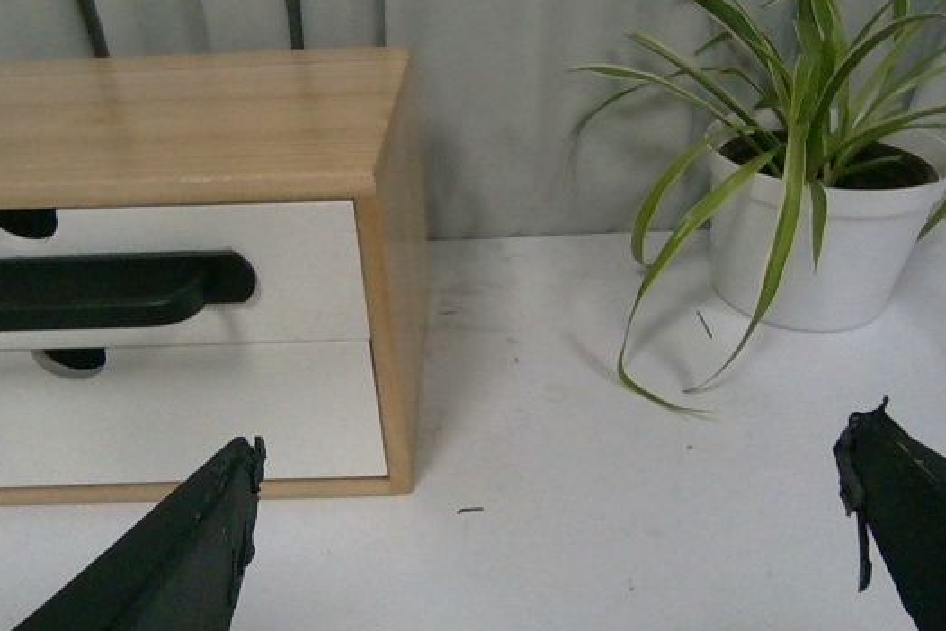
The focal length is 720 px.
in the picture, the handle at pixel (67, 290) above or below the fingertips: above
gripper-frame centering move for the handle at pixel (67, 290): left 19.1 cm, then down 9.9 cm
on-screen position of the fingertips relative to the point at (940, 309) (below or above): below
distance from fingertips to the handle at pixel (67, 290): 29.7 cm
